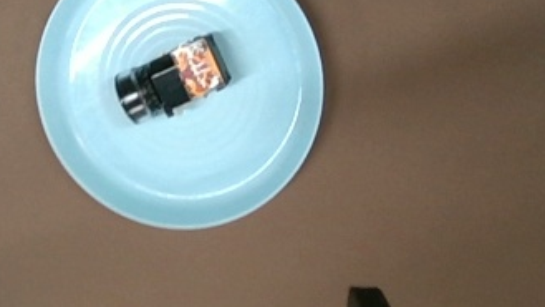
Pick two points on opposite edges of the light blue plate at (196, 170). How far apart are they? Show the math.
Real size ≈ 18.4 cm
Edges: (37, 83), (322, 83)
Apparent size = 322 - 37 = 285 px
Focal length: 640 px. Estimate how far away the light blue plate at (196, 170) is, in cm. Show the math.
Depth = focal length * real size / apparent size = 640 * 18.4 / 285 = 41.3 cm
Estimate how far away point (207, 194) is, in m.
0.42
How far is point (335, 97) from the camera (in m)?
0.41
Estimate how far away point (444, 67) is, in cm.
39.2
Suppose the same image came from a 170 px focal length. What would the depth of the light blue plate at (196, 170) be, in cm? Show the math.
Depth = focal length * real size / apparent size = 170 * 18.4 / 285 = 11.0 cm
